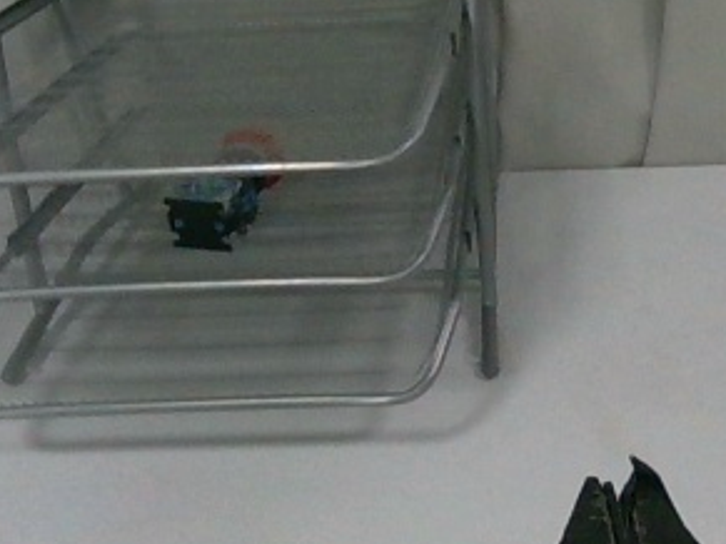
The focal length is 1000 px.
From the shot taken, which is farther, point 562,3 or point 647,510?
point 562,3

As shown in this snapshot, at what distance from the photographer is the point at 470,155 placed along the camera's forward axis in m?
0.543

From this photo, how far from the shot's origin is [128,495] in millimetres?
507

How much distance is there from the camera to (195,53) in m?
0.666

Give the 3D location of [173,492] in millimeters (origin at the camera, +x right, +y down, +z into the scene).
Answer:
(-92, 109, 505)

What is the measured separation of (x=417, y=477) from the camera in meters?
0.496

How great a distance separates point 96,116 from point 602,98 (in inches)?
14.08

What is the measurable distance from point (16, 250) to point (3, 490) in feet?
0.413

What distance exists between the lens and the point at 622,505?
8.9 centimetres

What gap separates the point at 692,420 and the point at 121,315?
14.00 inches

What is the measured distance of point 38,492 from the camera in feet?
1.692

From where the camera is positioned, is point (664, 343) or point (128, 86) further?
point (128, 86)

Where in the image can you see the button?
(223, 203)

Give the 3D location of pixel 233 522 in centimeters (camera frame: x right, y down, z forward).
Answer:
(-6.0, 11.9, 48.3)

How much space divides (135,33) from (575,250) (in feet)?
1.056

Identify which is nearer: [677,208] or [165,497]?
[165,497]

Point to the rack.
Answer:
(208, 140)

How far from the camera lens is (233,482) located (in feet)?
1.663

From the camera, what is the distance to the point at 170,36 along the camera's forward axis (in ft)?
2.186
